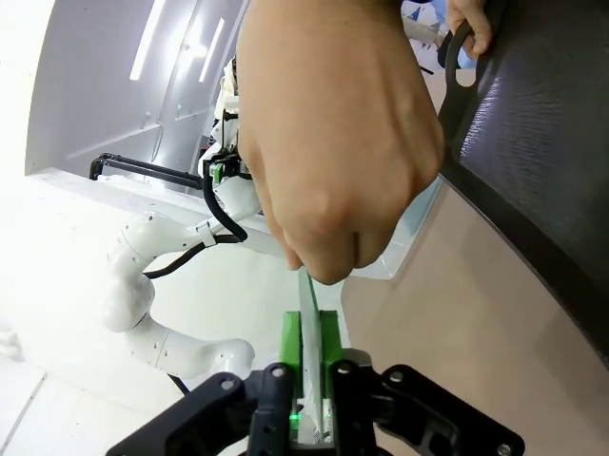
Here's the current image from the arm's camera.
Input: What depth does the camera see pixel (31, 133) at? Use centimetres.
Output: Approx. 152.4 centimetres
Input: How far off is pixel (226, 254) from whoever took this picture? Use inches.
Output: Approx. 71.1 inches
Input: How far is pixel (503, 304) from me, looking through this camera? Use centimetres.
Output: Approx. 32.2 centimetres
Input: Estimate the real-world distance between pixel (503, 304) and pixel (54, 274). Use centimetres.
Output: Approx. 246.5 centimetres
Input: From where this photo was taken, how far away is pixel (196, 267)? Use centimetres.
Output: Approx. 183.1 centimetres
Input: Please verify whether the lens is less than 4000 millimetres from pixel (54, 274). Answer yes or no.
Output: Yes
